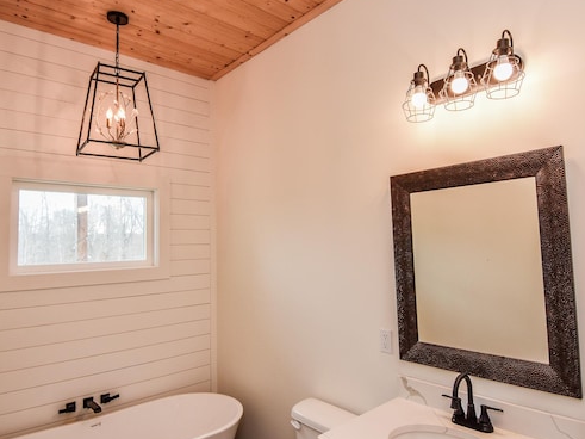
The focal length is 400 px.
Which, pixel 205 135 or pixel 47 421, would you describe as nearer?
pixel 47 421

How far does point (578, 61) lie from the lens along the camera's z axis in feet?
4.61

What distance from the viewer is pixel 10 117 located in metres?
2.51

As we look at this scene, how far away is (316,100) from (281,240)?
915mm

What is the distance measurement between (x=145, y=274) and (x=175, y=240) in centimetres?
34

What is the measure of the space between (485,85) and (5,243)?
2.73 metres

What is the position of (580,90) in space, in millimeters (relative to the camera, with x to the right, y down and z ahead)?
(1034, -463, 1398)

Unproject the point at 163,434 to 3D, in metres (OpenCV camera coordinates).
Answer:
(-0.88, 1.47, 2.73)

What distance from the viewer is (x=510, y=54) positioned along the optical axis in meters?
1.46

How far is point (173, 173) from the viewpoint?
315cm

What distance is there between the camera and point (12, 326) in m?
2.43

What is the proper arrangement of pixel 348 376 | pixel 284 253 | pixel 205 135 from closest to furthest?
pixel 348 376, pixel 284 253, pixel 205 135

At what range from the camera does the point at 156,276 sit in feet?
9.80

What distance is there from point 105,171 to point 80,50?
33.2 inches

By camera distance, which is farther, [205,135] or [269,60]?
[205,135]

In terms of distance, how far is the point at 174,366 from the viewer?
3.04 meters

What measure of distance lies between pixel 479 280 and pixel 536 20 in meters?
1.04

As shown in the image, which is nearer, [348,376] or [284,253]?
[348,376]

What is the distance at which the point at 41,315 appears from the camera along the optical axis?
8.27 feet

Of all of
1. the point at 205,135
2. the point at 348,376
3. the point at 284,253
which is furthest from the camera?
the point at 205,135

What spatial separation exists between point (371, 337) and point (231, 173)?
5.65 feet

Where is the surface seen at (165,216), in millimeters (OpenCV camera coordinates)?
(-971, -22, 3058)

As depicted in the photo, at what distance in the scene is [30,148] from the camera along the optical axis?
2564 mm
